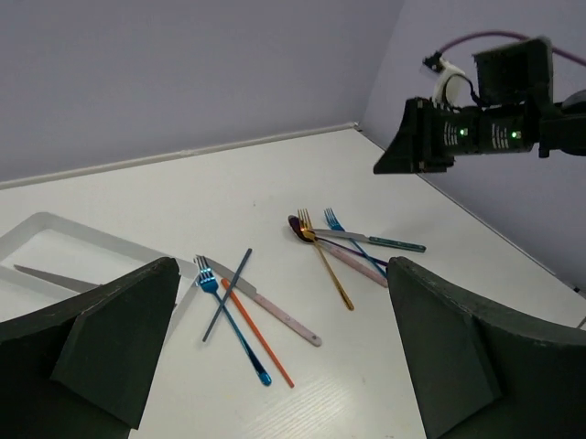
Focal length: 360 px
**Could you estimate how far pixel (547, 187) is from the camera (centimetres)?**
73.8 centimetres

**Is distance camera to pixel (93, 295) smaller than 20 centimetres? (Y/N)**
Y

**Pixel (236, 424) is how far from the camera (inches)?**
15.8 inches

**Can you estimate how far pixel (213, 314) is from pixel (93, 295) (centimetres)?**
41.6 centimetres

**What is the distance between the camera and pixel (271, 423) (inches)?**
16.1 inches

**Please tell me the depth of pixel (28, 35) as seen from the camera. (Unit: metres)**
0.518 metres

